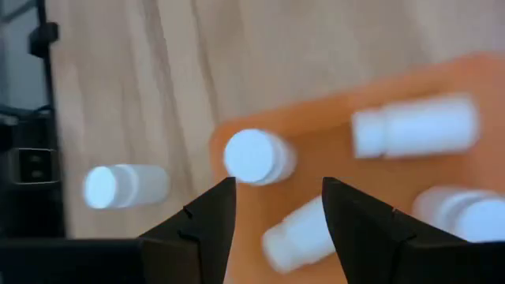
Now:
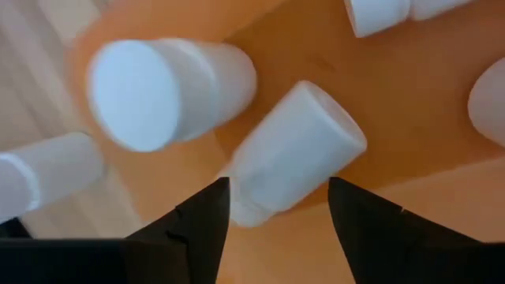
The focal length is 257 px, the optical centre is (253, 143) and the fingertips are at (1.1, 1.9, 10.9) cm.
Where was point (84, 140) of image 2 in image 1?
[162, 173]
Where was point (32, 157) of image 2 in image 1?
[139, 171]
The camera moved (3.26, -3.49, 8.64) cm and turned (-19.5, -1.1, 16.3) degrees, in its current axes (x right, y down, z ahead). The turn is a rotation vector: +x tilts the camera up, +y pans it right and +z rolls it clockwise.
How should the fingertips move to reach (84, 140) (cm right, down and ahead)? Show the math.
Match in image 1: (162, 173)
Lens distortion: small
With the camera's turn undone = (162, 173) rotated by (19.5, 1.1, -16.3) degrees = (167, 110)
Shift in x = 167 - 84 = 83 px
Pixels from centre = 167 - 253 = -86 px
Depth = (focal length * move right - pixels from centre * move ahead) / shift = (257 * 3.26 - (-86) * 8.64) / 83 = (837.82 - (-743.04)) / 83 = 1580.86 / 83 = 19.0 cm
Right of the camera = (x - centre x) * depth / focal length = (84 - 253) * 19.0 / 257 = -12.5 cm
Down from the camera = (y - centre y) * depth / focal length = (140 - 143) * 19.0 / 257 = -0.2 cm
From the fingertips = (right, down, depth) - fingertips = (-12.5, -0.2, 19.0) - (1.1, 1.9, 10.9) = (-13.6, -2.1, 8.1) cm
Is that point where the fingertips would close? no
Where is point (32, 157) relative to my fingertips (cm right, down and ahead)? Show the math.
Match in image 1: (139, 171)
Lens distortion: small
With the camera's turn undone = (139, 171) rotated by (19.5, 1.1, -16.3) degrees = (145, 114)
Shift in x = 145 - 32 = 113 px
Pixels from centre = 145 - 253 = -108 px
Depth = (focal length * move right - pixels from centre * move ahead) / shift = (257 * 3.26 - (-108) * 8.64) / 113 = (837.82 - (-933.12)) / 113 = 1770.94 / 113 = 15.7 cm
Right of the camera: about -13.7 cm
Down from the camera: about 0.9 cm
From the fingertips = (right, down, depth) - fingertips = (-13.7, 0.9, 15.7) - (1.1, 1.9, 10.9) = (-14.8, -1.0, 4.8) cm
Is that point where the fingertips would close? no
